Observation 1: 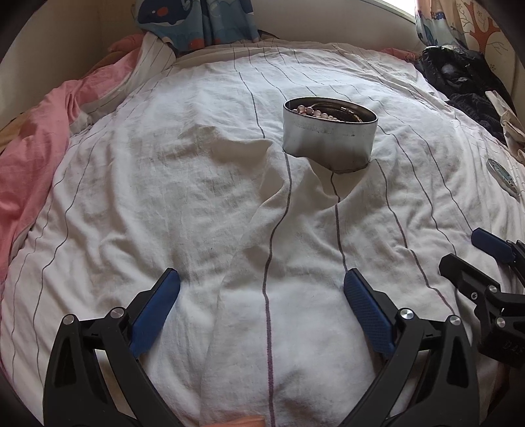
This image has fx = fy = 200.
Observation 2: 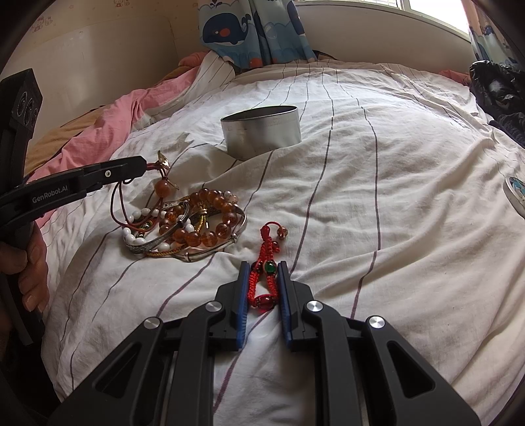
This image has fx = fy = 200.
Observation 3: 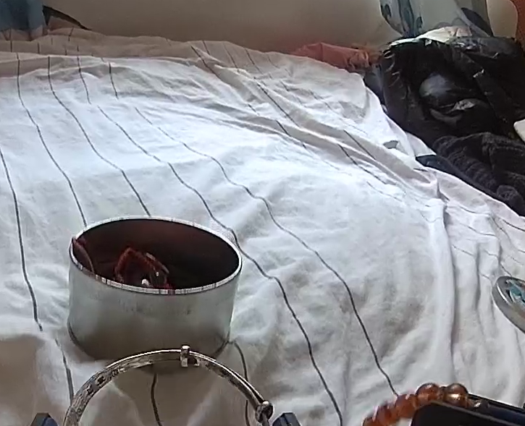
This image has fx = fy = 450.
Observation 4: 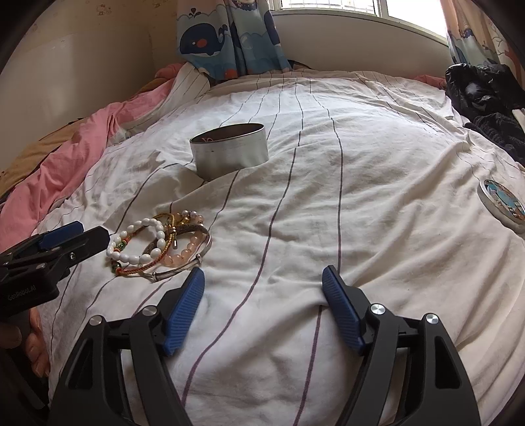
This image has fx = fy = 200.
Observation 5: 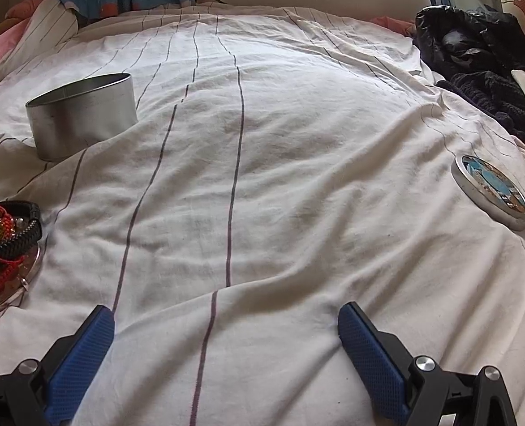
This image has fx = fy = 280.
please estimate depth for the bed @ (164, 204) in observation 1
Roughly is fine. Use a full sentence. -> Relative to the camera, the bed @ (164, 204) in observation 1 sits at a depth of 139 millimetres.
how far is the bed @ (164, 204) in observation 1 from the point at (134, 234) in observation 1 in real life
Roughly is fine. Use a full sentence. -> The estimated distance from the bed @ (164, 204) in observation 1 to the point at (134, 234) in observation 1 is 32 millimetres.
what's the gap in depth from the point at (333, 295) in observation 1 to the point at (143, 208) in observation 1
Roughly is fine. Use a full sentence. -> Along the optical axis, the point at (143, 208) in observation 1 is offset behind the point at (333, 295) in observation 1 by 35 millimetres.
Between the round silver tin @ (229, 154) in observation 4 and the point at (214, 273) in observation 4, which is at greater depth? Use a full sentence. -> Between the point at (214, 273) in observation 4 and the round silver tin @ (229, 154) in observation 4, the one that lies farther from the camera is the round silver tin @ (229, 154) in observation 4.
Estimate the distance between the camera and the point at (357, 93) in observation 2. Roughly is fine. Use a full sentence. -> From the lens, the point at (357, 93) in observation 2 is about 420 millimetres away.
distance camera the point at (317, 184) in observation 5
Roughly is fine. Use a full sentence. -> The scene depth at the point at (317, 184) in observation 5 is 163 millimetres.
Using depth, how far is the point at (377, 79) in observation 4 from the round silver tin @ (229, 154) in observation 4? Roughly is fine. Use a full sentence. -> A straight line from the point at (377, 79) in observation 4 to the round silver tin @ (229, 154) in observation 4 would be 859 millimetres long.
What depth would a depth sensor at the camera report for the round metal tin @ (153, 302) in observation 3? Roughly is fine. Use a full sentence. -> Along the camera's viewing axis, the round metal tin @ (153, 302) in observation 3 is 202 millimetres out.
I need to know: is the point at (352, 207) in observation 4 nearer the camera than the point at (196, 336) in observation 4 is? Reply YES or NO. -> NO
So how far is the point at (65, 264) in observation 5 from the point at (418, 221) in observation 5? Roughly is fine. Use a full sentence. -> The real-world distance between the point at (65, 264) in observation 5 and the point at (418, 221) in observation 5 is approximately 196 millimetres.
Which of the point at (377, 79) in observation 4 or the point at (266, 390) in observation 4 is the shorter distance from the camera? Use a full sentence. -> The point at (377, 79) in observation 4 and the point at (266, 390) in observation 4 differ in depth, and the closer of them is the point at (266, 390) in observation 4.
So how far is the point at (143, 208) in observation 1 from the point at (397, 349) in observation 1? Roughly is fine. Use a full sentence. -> Measured in 3D, the distance from the point at (143, 208) in observation 1 to the point at (397, 349) in observation 1 is 170 millimetres.
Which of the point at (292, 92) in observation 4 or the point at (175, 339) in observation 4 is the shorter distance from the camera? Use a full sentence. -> Between the point at (292, 92) in observation 4 and the point at (175, 339) in observation 4, the one that comes first in depth is the point at (175, 339) in observation 4.
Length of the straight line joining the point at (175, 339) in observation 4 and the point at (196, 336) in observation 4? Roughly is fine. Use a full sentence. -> The distance of the point at (175, 339) in observation 4 from the point at (196, 336) in observation 4 is about 20 millimetres.
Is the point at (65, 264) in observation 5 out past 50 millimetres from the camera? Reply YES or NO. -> YES
